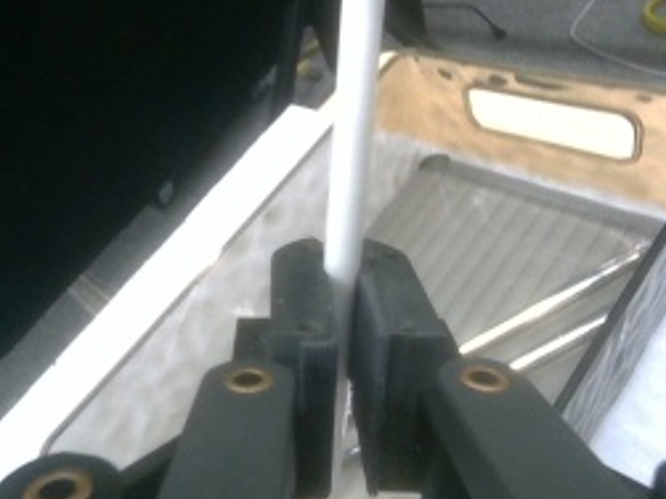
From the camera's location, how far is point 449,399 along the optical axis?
0.068m

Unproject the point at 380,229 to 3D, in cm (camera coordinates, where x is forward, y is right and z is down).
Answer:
(33.5, 2.7, -1.2)

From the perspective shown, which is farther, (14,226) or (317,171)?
(14,226)

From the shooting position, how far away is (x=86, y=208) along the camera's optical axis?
47.75 inches

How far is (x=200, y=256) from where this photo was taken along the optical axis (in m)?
0.374

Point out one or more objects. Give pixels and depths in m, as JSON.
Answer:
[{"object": "white stick", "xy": [354, 99], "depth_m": 0.087}]

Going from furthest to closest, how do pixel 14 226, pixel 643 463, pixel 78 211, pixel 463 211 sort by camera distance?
pixel 78 211
pixel 14 226
pixel 463 211
pixel 643 463

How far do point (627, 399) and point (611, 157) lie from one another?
0.109 m

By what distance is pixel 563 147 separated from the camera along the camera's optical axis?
29.2 cm

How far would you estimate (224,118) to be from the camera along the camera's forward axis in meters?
1.429

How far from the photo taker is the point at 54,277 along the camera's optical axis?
1217 millimetres

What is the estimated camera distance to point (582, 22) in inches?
56.57

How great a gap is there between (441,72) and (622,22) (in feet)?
4.341

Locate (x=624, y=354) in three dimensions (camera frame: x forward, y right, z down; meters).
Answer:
(0.222, 0.107, 0.039)

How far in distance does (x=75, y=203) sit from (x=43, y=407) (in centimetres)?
95.0

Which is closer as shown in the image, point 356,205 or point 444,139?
point 356,205

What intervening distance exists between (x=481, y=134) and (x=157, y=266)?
0.220 metres

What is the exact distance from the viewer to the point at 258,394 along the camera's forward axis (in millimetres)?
67
